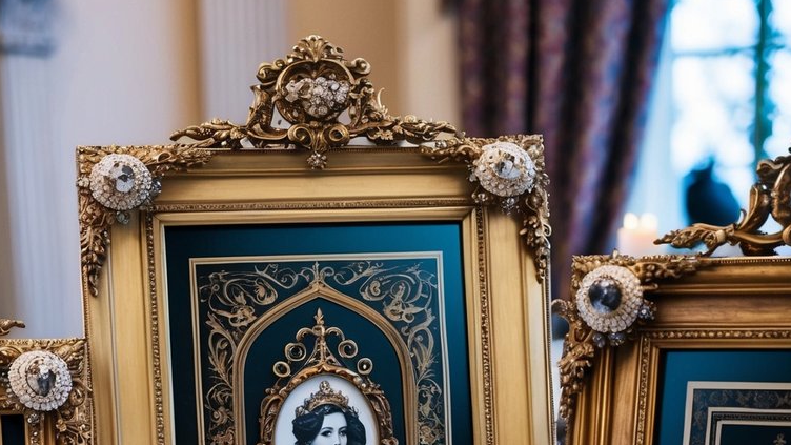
* **distance from the large gold picture frame located at column 299, row 344 to the ornate gold scroll detail located at column 316, row 107:** 15 cm
* **longest side of the ornate gold scroll detail located at column 316, row 107:** 18 cm
* **camera range to the ornate gold scroll detail located at column 316, row 107:** 128 cm
